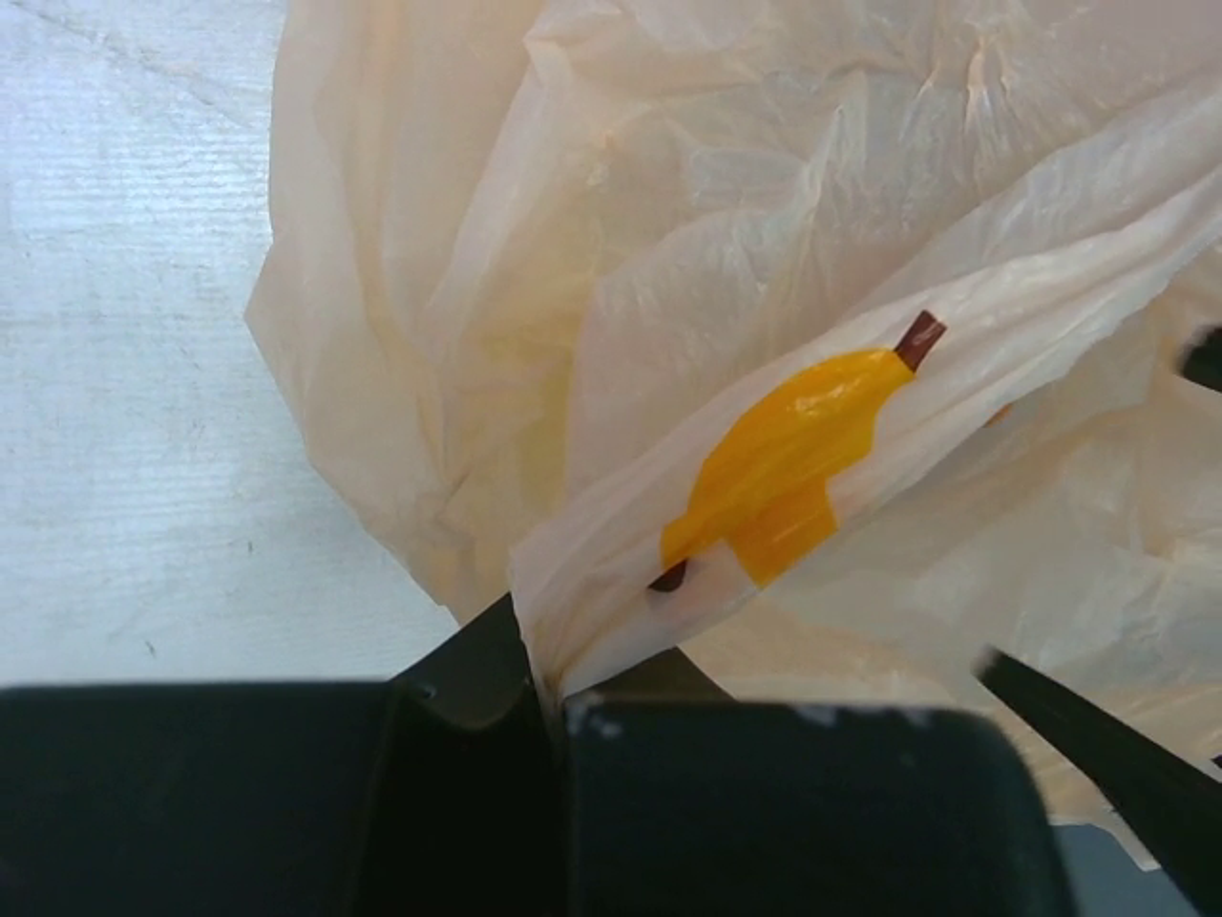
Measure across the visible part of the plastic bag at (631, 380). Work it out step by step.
Physical span ~ 30.3 cm
Edges: (277, 380), (1175, 380)
Span in pixels = 1175 - 277 = 898 px
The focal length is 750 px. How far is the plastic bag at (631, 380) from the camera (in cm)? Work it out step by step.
Distance from the camera = focal length * physical span / span in pixels = 750 * 30.3 / 898 = 25.3 cm
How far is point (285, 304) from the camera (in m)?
0.239
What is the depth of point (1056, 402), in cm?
26.0
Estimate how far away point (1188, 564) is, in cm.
25.9
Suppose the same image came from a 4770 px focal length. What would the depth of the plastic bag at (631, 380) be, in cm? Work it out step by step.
Distance from the camera = focal length * physical span / span in pixels = 4770 * 30.3 / 898 = 160.9 cm
